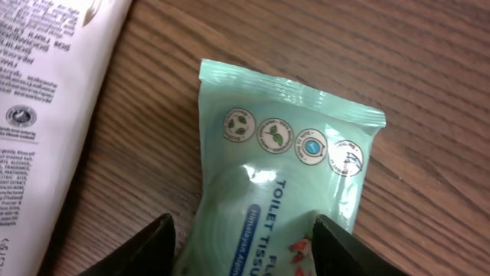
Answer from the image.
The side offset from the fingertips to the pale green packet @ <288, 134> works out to 18 mm right.
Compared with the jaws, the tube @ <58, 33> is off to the left.
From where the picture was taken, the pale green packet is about 96 mm away.
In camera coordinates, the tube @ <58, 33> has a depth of 95 mm.
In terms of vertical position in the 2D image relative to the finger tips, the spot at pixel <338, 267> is further down.
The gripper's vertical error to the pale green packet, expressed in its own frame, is 32 mm up.
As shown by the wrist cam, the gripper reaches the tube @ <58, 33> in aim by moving up.
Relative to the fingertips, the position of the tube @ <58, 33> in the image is higher.
